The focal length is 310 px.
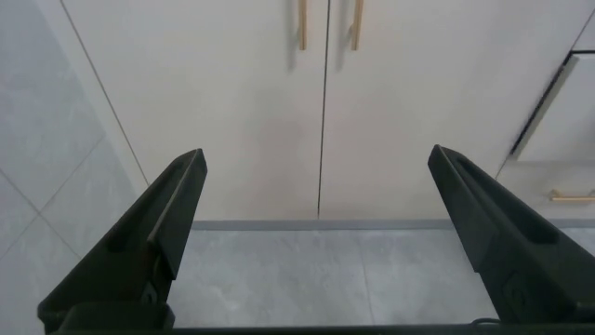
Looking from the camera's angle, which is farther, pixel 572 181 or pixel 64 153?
pixel 572 181

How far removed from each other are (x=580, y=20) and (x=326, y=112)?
1.366ft

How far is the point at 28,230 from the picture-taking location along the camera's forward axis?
0.423m

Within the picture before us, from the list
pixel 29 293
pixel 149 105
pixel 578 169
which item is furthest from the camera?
pixel 578 169

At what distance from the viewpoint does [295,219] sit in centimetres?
80.1

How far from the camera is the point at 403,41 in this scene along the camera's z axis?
1.588 ft

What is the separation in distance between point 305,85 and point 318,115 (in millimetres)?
70

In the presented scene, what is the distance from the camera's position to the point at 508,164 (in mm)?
668

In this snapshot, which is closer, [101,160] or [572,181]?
[101,160]

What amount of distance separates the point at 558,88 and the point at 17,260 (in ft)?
2.976

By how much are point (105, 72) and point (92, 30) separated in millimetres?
68

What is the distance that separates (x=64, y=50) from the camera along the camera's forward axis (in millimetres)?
483

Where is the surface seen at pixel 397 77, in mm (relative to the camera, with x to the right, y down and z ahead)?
(175, -161, 527)

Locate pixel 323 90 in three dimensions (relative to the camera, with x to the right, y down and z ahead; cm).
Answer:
(4.9, -14.3, 54.5)

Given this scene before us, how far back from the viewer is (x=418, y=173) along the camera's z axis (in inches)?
26.97

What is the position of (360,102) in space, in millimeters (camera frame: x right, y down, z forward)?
(117, -125, 560)

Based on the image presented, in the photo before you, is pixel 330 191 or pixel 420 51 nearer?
pixel 420 51

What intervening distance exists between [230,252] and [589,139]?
0.892 m

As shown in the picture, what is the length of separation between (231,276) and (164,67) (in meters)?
0.559

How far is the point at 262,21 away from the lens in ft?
1.514

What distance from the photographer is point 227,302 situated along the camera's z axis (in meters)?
0.771

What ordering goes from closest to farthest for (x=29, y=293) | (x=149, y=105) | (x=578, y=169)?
1. (x=29, y=293)
2. (x=149, y=105)
3. (x=578, y=169)

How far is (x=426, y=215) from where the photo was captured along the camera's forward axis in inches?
31.23
